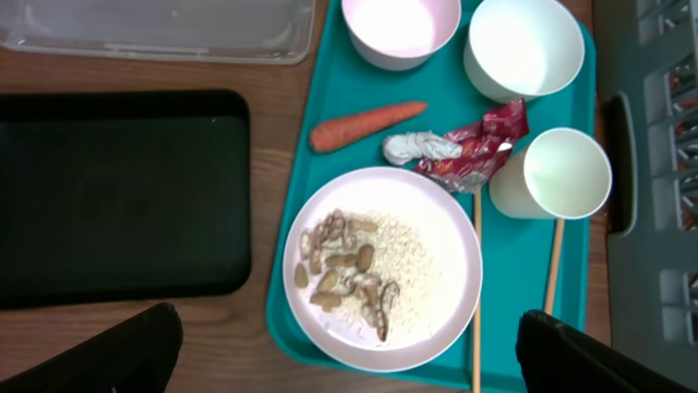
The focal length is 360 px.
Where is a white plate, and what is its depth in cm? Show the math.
Position in the image: (394, 191)
Endpoints: (382, 167), (382, 371)
Size in pixels = 371 - 167 = 204 px
True size ≈ 18.6 cm
Depth = focal length · true size / size in pixels = 360 · 18.6 / 204 = 32.8 cm
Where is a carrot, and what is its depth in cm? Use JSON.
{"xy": [340, 131], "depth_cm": 34.0}
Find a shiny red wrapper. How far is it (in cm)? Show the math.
Position in the image: (488, 138)
Endpoints: (439, 184), (524, 102)
Size in pixels = √((524 - 439)² + (184 - 102)²) = 118 px
True size ≈ 11.1 cm
Depth = focal length · true size / size in pixels = 360 · 11.1 / 118 = 33.9 cm
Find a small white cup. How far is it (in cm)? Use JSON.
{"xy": [551, 183], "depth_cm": 34.1}
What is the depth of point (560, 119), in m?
0.390
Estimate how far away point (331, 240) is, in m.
0.335
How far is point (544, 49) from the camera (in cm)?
37.6
